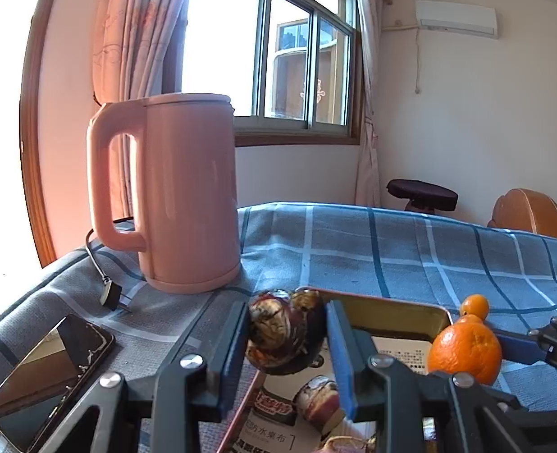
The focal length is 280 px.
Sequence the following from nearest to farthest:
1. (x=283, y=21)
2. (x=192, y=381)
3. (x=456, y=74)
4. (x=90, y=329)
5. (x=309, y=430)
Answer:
(x=192, y=381), (x=309, y=430), (x=90, y=329), (x=283, y=21), (x=456, y=74)

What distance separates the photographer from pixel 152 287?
0.313m

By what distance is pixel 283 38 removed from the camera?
144.7 cm

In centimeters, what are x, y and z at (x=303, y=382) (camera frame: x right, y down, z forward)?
(1.9, 12.5, 19.5)

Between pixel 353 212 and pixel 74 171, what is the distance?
0.880m

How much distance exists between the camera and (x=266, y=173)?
4.921 ft

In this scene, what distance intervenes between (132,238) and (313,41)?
190.8cm

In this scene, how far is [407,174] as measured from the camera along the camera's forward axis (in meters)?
2.385

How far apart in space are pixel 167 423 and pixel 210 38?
1.423m

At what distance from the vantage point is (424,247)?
40.1cm

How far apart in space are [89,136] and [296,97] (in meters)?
1.716

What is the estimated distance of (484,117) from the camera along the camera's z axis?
5.841 ft

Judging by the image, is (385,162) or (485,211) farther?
(385,162)

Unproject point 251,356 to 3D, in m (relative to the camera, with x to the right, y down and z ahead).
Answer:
(-0.013, 0.058, 0.114)

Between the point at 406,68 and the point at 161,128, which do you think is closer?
the point at 161,128

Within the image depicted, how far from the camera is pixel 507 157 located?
1733mm

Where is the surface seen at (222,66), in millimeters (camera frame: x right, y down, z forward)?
(-282, -799, 1184)

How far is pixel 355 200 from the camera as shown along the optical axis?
2.502 metres

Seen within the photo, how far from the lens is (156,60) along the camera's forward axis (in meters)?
0.726

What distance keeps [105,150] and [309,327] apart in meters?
0.252

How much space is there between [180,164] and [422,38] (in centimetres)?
277.3

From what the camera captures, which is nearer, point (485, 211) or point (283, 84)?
point (283, 84)

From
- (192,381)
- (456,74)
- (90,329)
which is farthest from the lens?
(456,74)
